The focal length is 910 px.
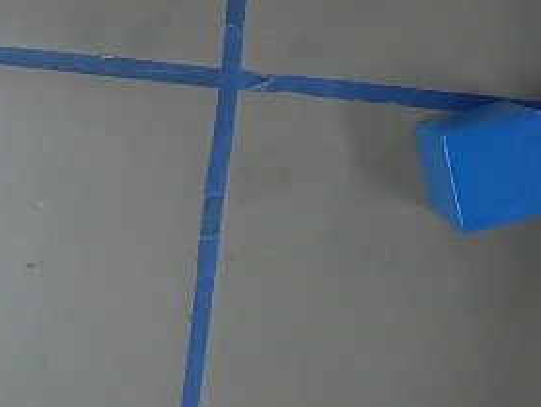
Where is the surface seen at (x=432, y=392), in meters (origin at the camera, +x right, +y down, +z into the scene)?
(0.086, 0.101, 0.503)

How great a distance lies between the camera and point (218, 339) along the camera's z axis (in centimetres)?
48.4

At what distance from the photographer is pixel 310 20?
45.8 cm

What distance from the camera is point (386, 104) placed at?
1.542 feet

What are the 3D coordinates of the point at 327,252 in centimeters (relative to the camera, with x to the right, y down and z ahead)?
(3.0, 2.5, 48.2)

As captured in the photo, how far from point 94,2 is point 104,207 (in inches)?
4.12

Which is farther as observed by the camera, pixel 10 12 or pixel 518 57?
pixel 518 57

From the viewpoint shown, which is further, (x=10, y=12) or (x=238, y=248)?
(x=238, y=248)

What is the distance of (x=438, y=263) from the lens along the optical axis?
0.489 metres

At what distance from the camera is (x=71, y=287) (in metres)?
0.471

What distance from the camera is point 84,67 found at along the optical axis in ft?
1.477

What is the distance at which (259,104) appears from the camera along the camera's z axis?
46.3 centimetres

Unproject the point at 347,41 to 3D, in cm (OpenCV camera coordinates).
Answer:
(3.9, -8.2, 46.2)

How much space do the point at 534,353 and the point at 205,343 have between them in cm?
17.5

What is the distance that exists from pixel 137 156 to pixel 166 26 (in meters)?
0.068

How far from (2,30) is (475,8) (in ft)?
0.782

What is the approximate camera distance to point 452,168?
16.86 inches

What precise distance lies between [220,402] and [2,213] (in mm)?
154

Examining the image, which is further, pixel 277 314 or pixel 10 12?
pixel 277 314

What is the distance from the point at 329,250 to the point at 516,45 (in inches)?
5.52

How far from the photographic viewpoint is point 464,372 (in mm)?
502
